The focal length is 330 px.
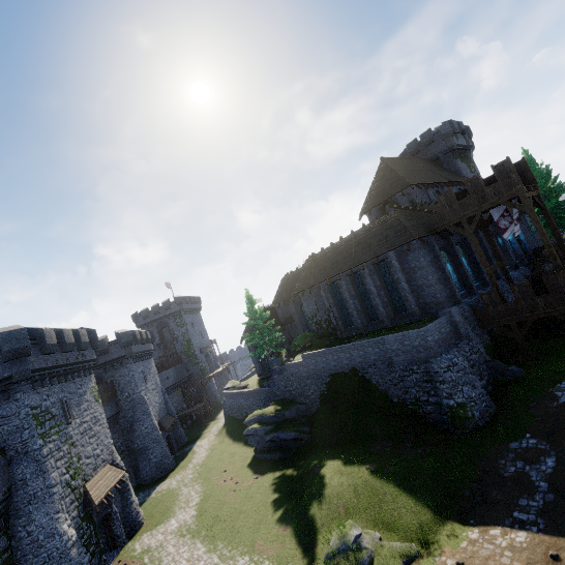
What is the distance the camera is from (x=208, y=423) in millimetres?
53118

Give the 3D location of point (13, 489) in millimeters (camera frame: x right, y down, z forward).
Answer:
(-15755, 12172, 19115)

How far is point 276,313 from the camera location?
46997 mm

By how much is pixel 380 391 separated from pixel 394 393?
1258 millimetres

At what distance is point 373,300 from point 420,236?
23.5 feet

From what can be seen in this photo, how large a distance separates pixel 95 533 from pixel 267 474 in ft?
42.3

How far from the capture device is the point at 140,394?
3952 centimetres

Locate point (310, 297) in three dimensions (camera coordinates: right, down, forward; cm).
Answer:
(306, 165, 3632)

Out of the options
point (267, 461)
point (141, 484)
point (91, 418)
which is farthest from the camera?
point (141, 484)

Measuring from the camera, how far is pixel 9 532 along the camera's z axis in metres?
18.7

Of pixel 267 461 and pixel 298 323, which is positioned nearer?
pixel 267 461

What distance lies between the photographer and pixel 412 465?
19774 mm

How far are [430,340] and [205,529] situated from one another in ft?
66.4

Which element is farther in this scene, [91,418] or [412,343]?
[91,418]

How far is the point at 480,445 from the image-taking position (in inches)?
729

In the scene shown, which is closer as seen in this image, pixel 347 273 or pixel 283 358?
pixel 347 273

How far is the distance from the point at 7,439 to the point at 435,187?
43764mm

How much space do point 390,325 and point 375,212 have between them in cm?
1491

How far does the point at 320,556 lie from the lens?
17.1 m

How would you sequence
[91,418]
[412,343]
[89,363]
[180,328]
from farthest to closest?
[180,328] → [89,363] → [91,418] → [412,343]

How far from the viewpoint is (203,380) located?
62375 millimetres

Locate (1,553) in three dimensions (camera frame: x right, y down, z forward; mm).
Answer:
(-14931, 14376, 17371)

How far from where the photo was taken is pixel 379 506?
60.4 feet
